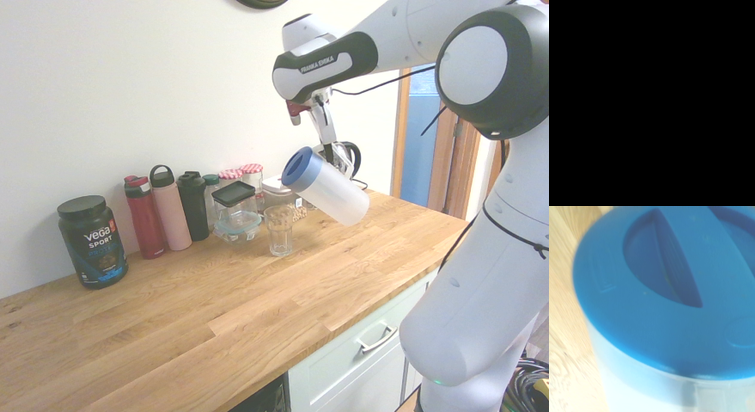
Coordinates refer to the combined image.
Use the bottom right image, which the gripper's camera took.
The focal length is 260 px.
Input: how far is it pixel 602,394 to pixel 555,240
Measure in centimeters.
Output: 26.1
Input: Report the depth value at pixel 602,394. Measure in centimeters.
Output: 44.6
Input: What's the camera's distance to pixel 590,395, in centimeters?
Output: 44.2
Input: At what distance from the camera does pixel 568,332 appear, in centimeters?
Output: 40.3
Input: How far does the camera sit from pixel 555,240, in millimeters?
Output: 368
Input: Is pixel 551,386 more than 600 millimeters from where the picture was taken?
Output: nope
